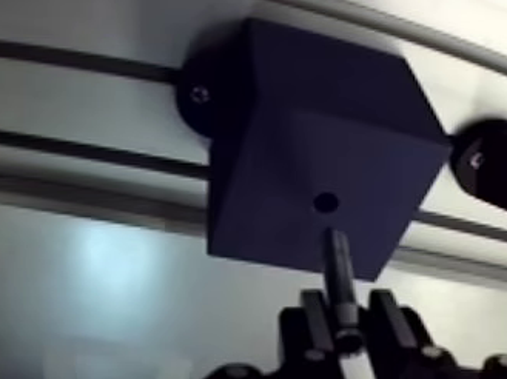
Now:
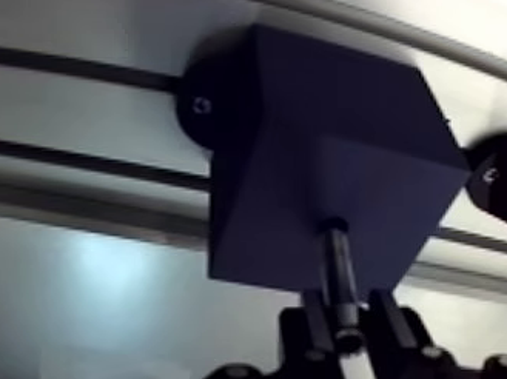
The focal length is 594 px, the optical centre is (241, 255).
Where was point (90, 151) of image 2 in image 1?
[94, 142]
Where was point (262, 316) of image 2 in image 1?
[263, 306]
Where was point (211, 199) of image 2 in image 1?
[210, 186]
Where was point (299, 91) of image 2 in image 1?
[291, 75]
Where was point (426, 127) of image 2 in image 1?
[409, 109]
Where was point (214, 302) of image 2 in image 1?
[216, 290]
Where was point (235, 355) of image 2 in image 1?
[237, 342]
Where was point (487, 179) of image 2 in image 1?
[474, 164]
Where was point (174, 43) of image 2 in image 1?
[173, 37]
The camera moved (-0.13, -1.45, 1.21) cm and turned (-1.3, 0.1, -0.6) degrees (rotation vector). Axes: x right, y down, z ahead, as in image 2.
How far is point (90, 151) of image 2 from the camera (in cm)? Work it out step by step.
Match in image 1: (94, 142)
Lens distortion: too large to triangulate
Estimated depth: about 26.5 cm
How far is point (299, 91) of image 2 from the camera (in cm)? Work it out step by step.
Match in image 1: (291, 75)
Lens distortion: too large to triangulate
Estimated depth: about 19.2 cm
